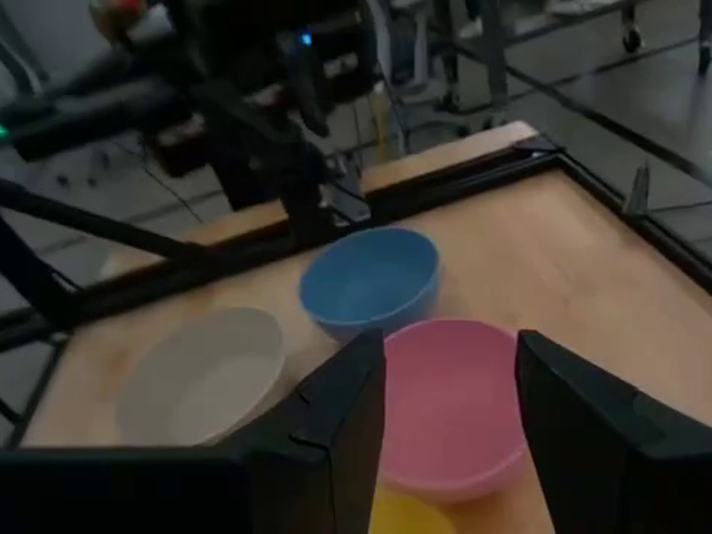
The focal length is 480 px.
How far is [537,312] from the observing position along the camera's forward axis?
47.2 cm

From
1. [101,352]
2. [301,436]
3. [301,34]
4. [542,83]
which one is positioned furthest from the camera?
[542,83]

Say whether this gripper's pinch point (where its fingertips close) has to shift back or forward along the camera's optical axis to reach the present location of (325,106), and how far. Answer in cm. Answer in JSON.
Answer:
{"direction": "forward", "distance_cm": 26.9}

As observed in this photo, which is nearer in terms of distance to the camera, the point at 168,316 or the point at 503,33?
the point at 168,316

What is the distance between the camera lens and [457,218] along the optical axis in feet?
2.083

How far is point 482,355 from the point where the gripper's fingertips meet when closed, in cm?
31.0

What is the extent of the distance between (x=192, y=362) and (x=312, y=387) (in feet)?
1.607

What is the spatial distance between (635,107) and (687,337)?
2425 millimetres

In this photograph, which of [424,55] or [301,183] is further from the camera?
[424,55]

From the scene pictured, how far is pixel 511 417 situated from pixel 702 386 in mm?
157

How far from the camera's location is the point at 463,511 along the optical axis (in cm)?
34.5

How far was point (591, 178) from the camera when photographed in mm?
596

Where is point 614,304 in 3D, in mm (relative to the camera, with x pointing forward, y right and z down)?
(451, 254, 37)

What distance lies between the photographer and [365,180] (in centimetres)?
78.0

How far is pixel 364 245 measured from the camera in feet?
1.795

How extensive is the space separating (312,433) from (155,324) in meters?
0.636

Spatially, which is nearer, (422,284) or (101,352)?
(422,284)

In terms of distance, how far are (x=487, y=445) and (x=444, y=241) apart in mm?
291

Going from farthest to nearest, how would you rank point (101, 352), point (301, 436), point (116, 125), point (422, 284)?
1. point (116, 125)
2. point (101, 352)
3. point (422, 284)
4. point (301, 436)

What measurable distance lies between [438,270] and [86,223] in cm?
43.4

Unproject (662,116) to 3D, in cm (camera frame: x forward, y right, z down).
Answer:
(221.1, 149.3, -73.6)

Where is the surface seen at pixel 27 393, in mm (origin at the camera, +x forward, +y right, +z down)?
(671, -434, 168)

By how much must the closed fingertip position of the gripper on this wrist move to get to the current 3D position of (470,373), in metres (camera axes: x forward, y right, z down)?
(0.305, 0.080, 0.074)

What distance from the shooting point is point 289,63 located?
36.9 cm

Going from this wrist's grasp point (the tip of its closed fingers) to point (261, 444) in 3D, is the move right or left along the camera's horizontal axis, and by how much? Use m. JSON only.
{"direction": "left", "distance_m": 0.032}

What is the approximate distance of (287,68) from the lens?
0.375m

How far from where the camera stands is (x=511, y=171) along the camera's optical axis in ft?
2.191
